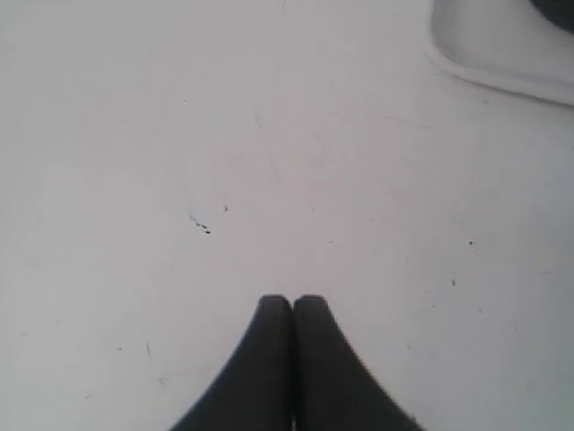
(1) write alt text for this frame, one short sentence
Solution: A dark gripper over a scuffed white surface, with part of a pale tray at the top right.
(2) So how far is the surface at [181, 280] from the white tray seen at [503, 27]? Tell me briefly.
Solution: I'd say 24.8 cm.
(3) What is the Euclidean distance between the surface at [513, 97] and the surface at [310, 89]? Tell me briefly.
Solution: roughly 12.3 cm
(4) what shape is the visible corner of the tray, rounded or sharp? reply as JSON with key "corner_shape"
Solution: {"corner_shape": "rounded"}
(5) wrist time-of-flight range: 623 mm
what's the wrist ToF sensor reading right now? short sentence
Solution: The wrist time-of-flight sensor reads 623 mm.
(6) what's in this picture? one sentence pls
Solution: A mostly bare white surface with small dark marks, dark gripper fingers at the bottom, and the edge of a whitish tray holding something black at the upper right.
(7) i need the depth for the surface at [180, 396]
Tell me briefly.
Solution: The depth is 31.3 cm.
